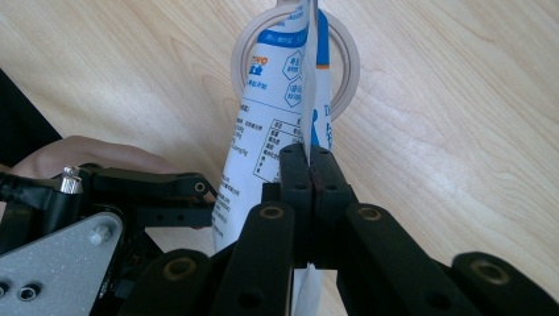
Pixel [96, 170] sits 13.7 cm from the camera.
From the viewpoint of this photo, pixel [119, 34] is 26.8 cm away.
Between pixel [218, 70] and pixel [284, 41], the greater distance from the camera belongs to pixel [218, 70].
